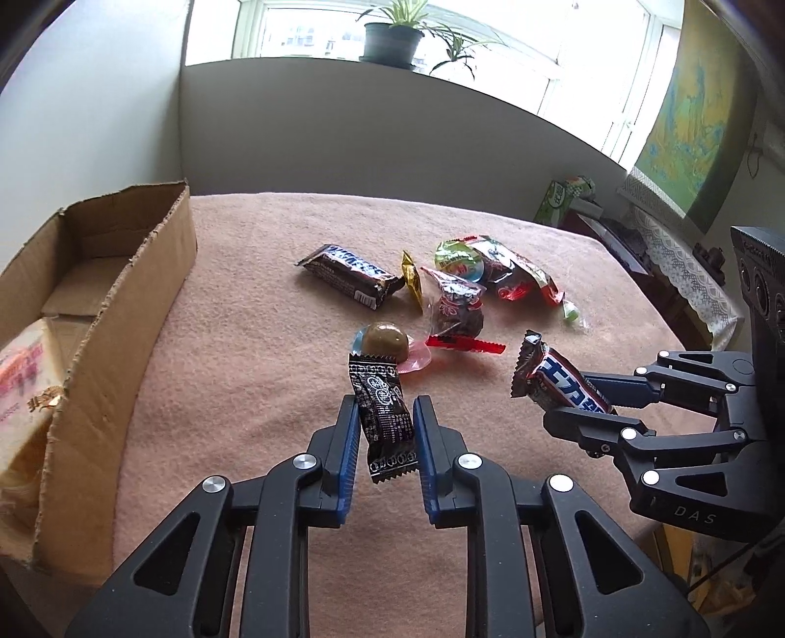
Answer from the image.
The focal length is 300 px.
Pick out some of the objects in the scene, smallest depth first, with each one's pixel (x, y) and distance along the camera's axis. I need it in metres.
- brown round candy: [379, 338]; 0.172 m
- red candy wrapper: [457, 319]; 0.184 m
- red candy wrapper: [512, 276]; 0.242 m
- green wrapped candy: [454, 257]; 0.247 m
- cardboard box: [558, 198]; 0.793 m

